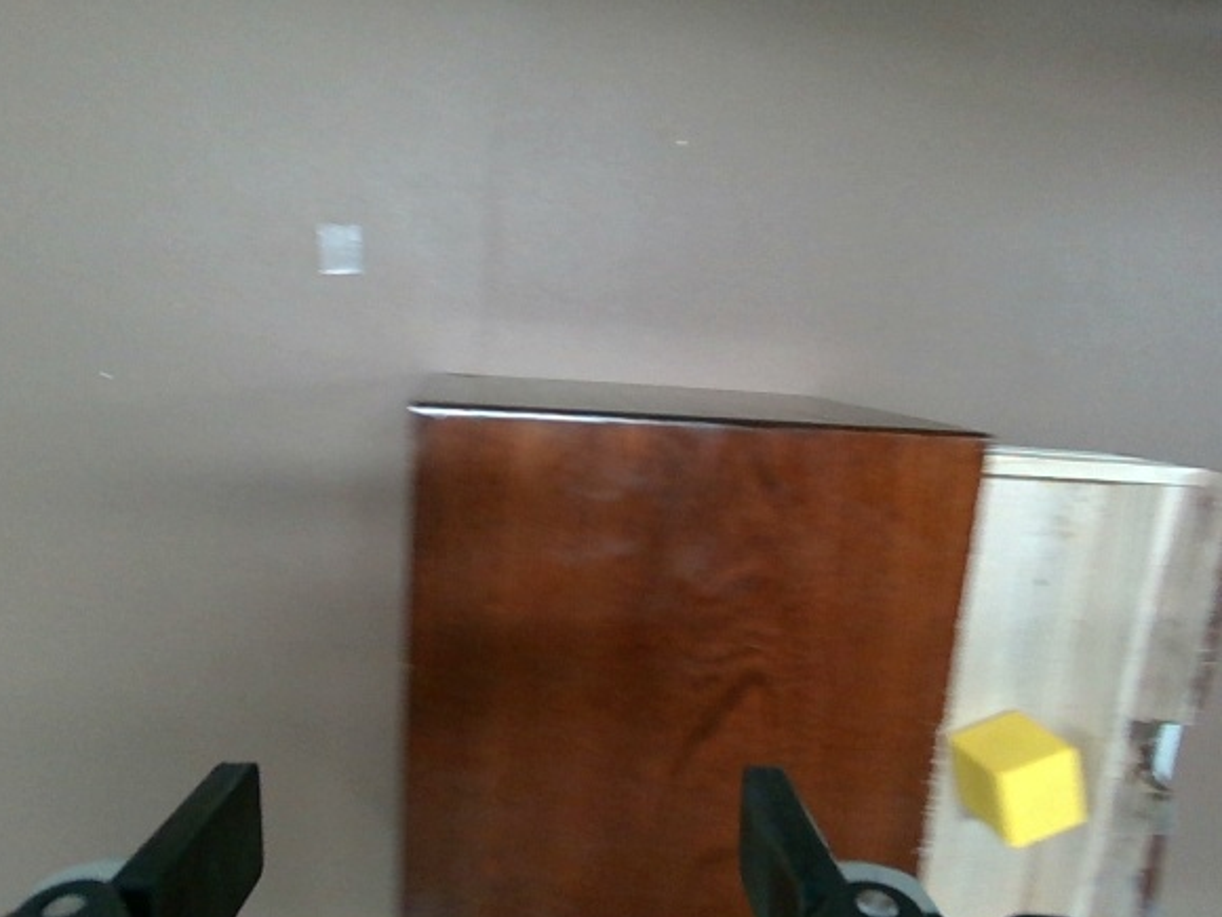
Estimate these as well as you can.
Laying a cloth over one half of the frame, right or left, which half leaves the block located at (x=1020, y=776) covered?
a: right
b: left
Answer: a
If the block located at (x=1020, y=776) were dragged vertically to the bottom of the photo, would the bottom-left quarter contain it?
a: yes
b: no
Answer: b
